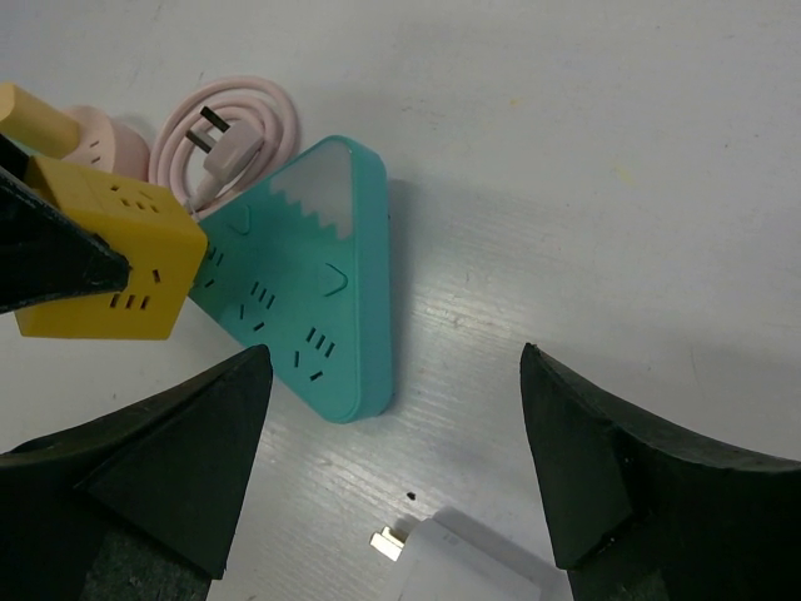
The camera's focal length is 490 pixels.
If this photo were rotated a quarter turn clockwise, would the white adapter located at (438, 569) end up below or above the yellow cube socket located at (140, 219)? Below.
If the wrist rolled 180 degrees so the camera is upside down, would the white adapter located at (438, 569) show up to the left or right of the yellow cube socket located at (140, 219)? Left.
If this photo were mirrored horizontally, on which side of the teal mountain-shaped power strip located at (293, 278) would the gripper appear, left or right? Left.
